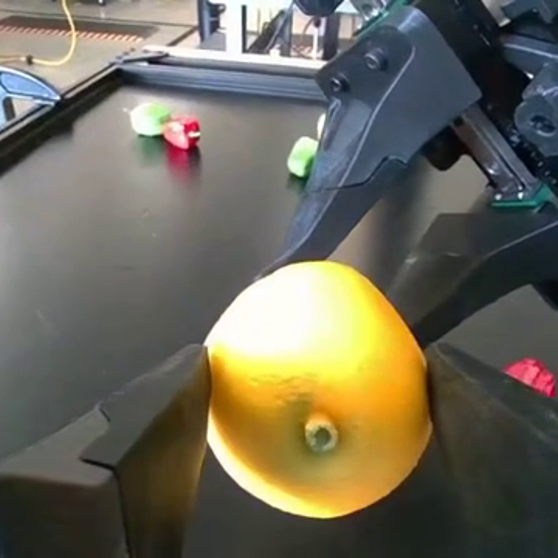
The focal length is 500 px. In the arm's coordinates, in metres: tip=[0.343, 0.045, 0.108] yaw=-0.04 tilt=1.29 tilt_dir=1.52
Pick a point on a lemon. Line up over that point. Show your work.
Lemon: pixel (320, 389)
Spot straight below the gripper: below the picture
Offset right in the picture ≈ -0.003 m
Offset up in the picture ≈ -0.012 m (as if seen from straight overhead; perspective puts the point's pixel above the landing spot)
Picture right, in the arm's axes = (cos(yaw), sin(yaw)) = (cos(-0.04), sin(-0.04)) = (0.999, -0.040)
Picture up, in the arm's axes = (-sin(yaw), cos(yaw)) = (0.040, 0.999)
Move = offset right × picture right + offset up × picture up = -0.003 × (0.999, -0.040) + (-0.012) × (0.040, 0.999) = (-0.003, -0.012) m
Target = tip + move = (0.343, 0.045) + (-0.003, -0.012) = (0.340, 0.033) m
Length of the move = √((-0.003)² + (-0.012)²) = 0.012 m
Lined up already (within 0.02 m)? 0.012 < 0.02, so yes
